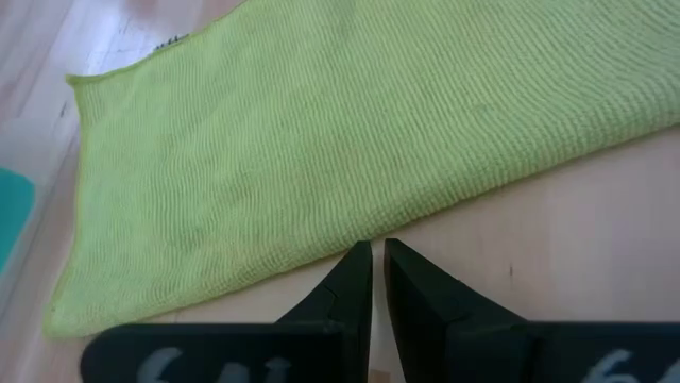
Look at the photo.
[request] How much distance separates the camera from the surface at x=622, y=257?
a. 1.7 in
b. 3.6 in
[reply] b
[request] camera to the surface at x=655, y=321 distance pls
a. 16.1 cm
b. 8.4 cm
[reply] b
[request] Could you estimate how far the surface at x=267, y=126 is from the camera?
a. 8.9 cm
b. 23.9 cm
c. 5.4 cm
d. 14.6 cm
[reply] d
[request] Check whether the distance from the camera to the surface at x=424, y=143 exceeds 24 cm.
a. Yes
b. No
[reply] b
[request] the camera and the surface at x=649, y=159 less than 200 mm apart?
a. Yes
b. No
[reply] a
